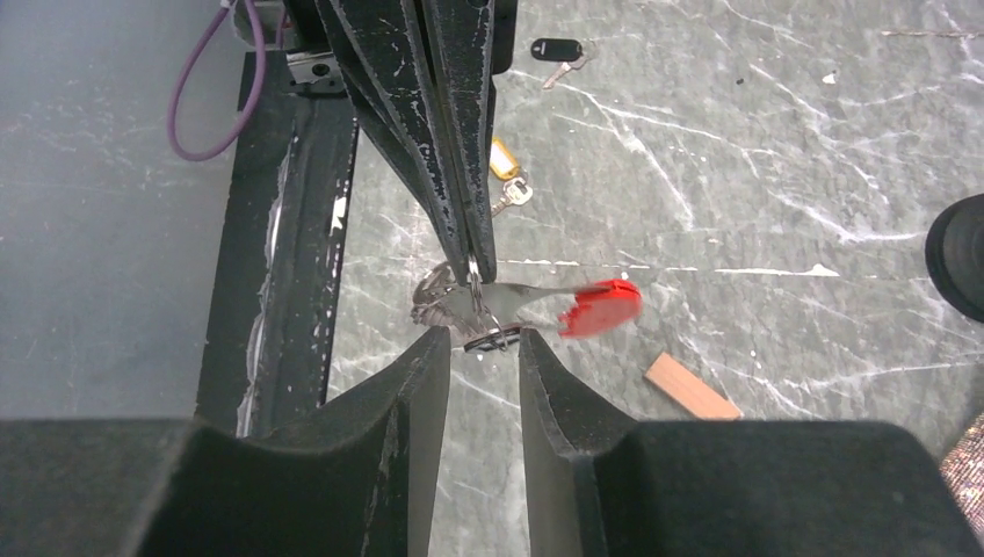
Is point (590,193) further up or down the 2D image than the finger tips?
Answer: Point (590,193) is further up in the 2D image.
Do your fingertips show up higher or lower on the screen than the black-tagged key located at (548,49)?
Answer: The fingertips are lower in the image.
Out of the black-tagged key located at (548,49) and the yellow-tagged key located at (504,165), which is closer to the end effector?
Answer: That's the yellow-tagged key.
